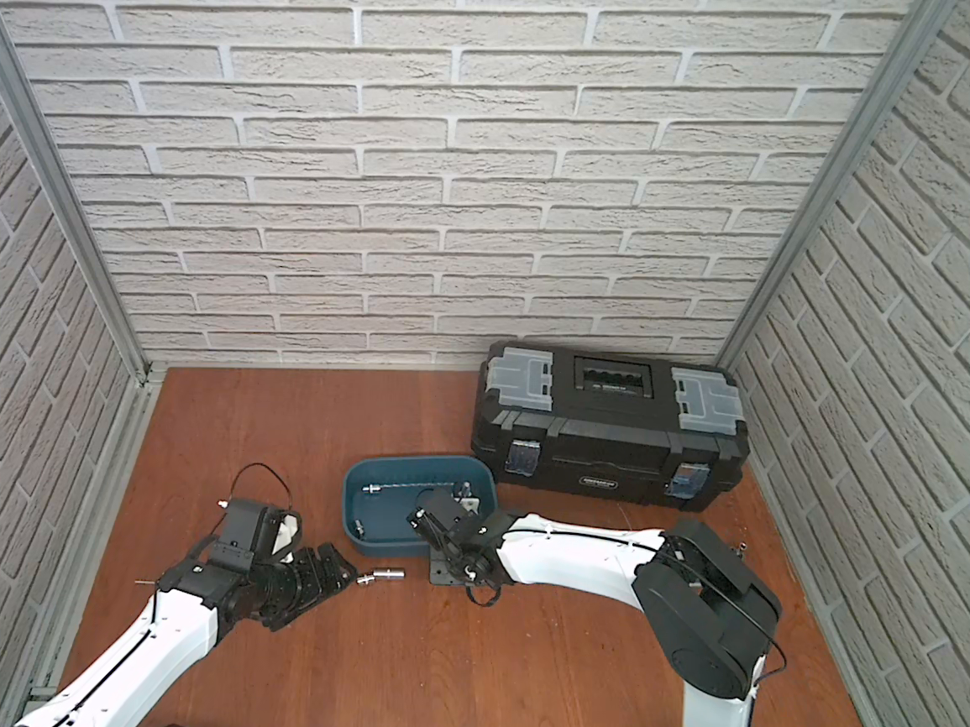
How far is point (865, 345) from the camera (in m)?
0.883
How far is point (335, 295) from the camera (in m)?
1.139
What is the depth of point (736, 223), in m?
1.018
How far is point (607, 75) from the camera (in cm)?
84.3
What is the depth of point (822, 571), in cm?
97.1
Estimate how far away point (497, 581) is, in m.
0.690
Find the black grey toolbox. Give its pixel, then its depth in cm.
(677, 421), 91.8 cm
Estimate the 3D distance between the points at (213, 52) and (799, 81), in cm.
80.7
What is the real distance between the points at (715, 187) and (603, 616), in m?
0.699
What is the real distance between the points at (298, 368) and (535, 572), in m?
0.746
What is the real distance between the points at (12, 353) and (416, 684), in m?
0.735
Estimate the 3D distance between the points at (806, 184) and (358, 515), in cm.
89.1
